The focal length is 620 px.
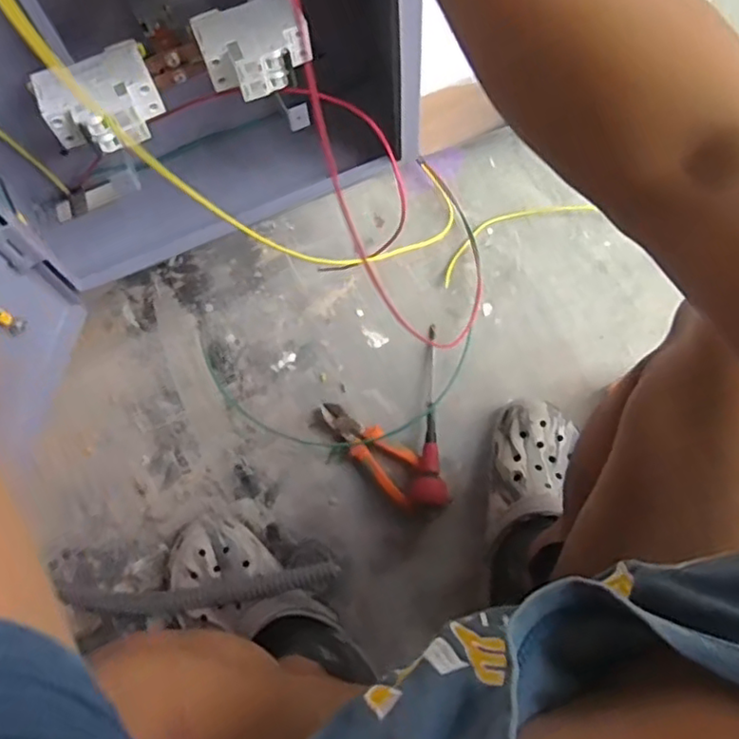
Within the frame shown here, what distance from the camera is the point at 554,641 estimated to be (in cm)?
25.1

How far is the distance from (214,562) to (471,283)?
1.477 ft

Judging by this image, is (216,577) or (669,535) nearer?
(669,535)

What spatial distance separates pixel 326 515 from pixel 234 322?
0.263 meters

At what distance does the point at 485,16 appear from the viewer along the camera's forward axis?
26.8cm

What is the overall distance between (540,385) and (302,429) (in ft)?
0.995

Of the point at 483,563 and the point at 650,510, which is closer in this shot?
the point at 650,510

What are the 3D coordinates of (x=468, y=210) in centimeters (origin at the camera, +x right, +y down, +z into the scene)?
(13.6, -22.0, 84.0)

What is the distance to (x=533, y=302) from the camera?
0.804 m

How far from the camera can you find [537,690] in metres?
0.242

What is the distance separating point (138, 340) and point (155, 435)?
12.4cm

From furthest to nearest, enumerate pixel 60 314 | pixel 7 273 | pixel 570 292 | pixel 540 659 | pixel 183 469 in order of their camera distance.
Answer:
pixel 570 292
pixel 183 469
pixel 60 314
pixel 7 273
pixel 540 659

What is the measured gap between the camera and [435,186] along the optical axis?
0.804m

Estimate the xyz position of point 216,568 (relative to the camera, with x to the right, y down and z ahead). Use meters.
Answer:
(-0.162, 0.208, 0.662)

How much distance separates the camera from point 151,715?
1.020 feet

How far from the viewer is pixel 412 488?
2.375 feet

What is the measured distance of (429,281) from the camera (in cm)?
79.1

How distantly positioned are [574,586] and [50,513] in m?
0.647

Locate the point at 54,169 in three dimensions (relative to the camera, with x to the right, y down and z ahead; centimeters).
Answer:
(-31.4, -19.9, 59.1)

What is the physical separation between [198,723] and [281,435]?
16.13 inches

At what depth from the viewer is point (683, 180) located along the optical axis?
10.03 inches

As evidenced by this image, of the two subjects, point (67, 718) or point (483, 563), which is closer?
point (67, 718)

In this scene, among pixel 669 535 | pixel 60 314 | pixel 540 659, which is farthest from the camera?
pixel 60 314
